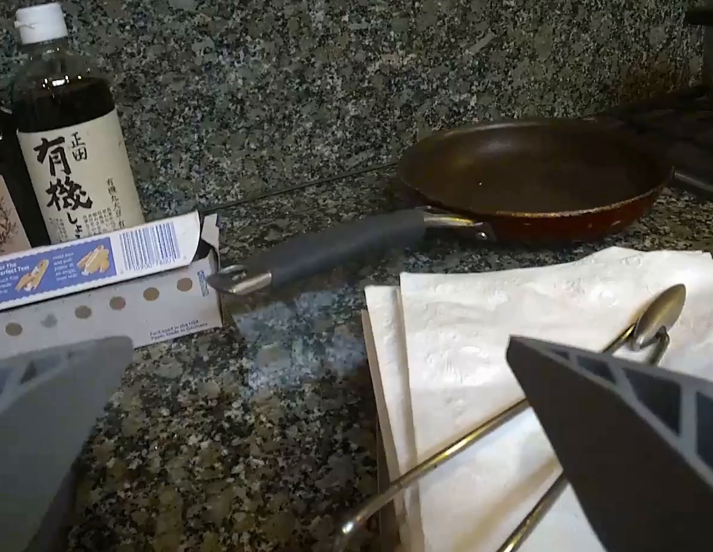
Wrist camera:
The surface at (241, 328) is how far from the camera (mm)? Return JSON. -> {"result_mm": 367}
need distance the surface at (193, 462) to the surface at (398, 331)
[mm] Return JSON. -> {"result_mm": 114}
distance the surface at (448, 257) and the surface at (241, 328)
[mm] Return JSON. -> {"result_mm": 153}
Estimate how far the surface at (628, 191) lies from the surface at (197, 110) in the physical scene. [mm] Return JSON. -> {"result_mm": 354}
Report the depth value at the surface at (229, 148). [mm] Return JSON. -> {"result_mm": 510}
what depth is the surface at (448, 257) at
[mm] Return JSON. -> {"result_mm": 418}
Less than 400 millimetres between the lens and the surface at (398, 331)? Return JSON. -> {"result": true}
